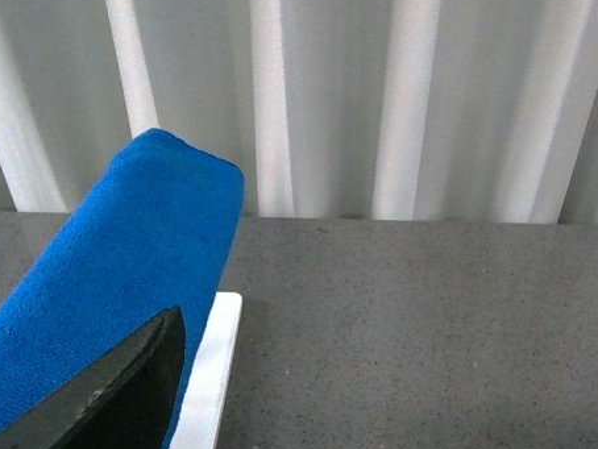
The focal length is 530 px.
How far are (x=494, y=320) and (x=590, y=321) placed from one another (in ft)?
0.320

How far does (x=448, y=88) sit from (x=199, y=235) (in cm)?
33.9

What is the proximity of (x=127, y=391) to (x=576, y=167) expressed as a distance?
69.1 centimetres

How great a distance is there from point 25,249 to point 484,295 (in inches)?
19.79

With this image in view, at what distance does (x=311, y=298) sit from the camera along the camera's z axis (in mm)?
530

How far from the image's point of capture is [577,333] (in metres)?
0.480

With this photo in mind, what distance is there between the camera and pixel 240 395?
43.0cm

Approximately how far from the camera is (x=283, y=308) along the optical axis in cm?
51.8

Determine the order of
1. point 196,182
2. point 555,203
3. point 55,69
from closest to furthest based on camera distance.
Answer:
point 196,182 < point 55,69 < point 555,203

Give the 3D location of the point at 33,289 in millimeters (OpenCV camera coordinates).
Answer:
(-132, 32, 273)

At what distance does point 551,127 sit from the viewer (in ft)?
1.860

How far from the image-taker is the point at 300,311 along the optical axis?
0.513 m

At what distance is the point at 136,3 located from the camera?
1.674 ft

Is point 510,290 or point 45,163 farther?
point 45,163

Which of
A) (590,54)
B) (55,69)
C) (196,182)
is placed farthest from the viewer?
(55,69)

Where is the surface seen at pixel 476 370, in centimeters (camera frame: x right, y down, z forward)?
(15.4, 12.7, 44.4)

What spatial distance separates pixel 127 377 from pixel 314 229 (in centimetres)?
56.4

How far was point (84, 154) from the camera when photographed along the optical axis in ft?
2.177

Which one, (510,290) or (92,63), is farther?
(92,63)

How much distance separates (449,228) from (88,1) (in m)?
0.476

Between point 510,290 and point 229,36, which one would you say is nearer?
point 510,290

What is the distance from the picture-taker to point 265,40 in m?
0.540

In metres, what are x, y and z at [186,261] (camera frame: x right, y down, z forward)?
(-0.072, 0.024, 0.349)
